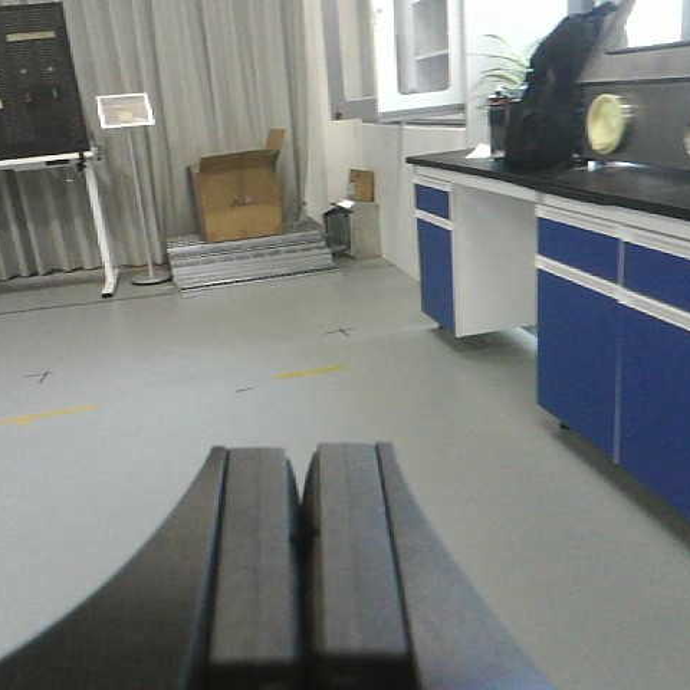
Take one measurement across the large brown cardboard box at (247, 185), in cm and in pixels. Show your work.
True span: about 53.0 cm
Endpoints: (194, 192), (280, 181)
Apparent span = sqrt((280 - 194)^2 + (192 - 181)^2) = 87 px
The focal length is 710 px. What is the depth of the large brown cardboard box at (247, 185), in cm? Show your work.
Distance = focal length * true span / apparent span = 710 * 53.0 / 87 = 432.5 cm
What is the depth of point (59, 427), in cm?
245.8
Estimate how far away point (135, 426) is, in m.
2.404
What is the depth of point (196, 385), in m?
2.713
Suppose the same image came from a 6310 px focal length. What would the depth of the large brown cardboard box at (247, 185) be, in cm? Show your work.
Distance = focal length * true span / apparent span = 6310 * 53.0 / 87 = 3844.0 cm
